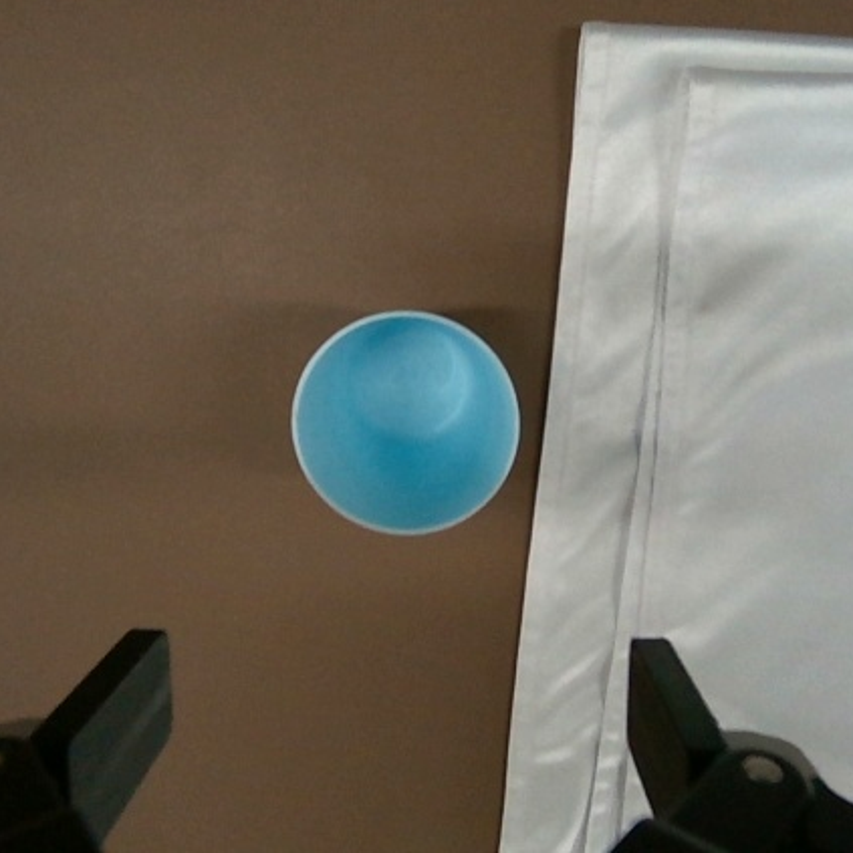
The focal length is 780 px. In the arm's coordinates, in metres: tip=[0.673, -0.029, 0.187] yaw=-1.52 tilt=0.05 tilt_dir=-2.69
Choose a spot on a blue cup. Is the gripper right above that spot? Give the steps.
Blue cup: at (406, 420)
Going straight down, the gripper lands at: (414, 503)
Offset right in the picture ≈ -0.005 m
Offset up in the picture ≈ 0.018 m
Picture right, in the arm's axes = (cos(yaw), sin(yaw)) = (cos(-1.52), sin(-1.52)) = (0.051, -0.999)
Picture up, in the arm's axes = (-sin(yaw), cos(yaw)) = (0.999, 0.051)
Move = offset right × picture right + offset up × picture up = -0.005 × (0.051, -0.999) + 0.018 × (0.999, 0.051) = (0.018, 0.006) m
New position = tip + move = (0.673, -0.029) + (0.018, 0.006) = (0.691, -0.023) m
Length of the move = √(0.018² + 0.006²) = 0.019 m
Lined up (within 0.02 m)? 0.019 < 0.02, so yes
